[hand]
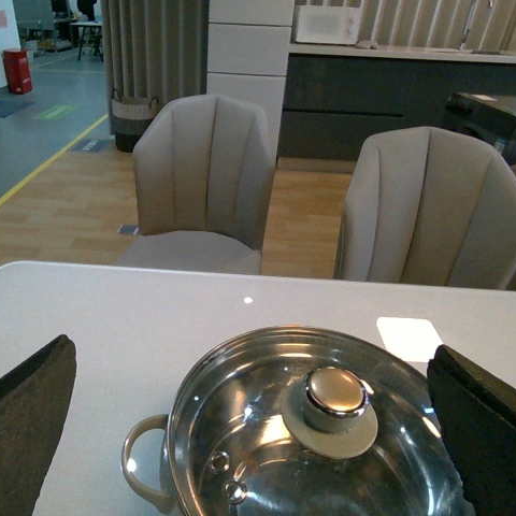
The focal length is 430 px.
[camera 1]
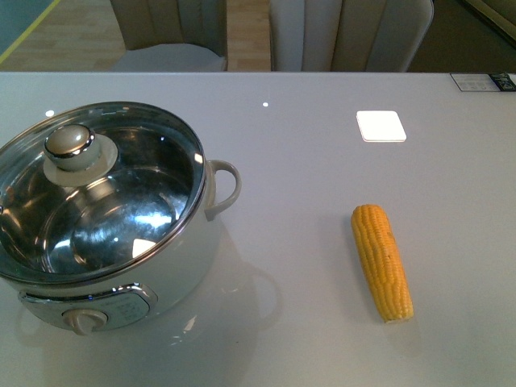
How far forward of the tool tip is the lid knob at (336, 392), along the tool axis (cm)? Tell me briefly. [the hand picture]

The lid knob at (336, 392) is 13.7 cm ahead.

